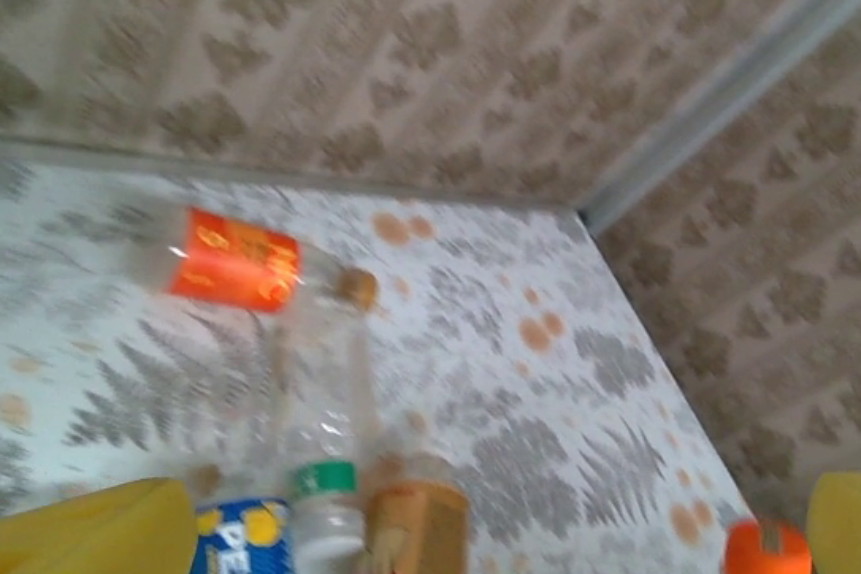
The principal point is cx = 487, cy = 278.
Give the position of the green label in the camera frame (x right, y up, z backward), in cm.

(-9.8, -11.5, -35.7)

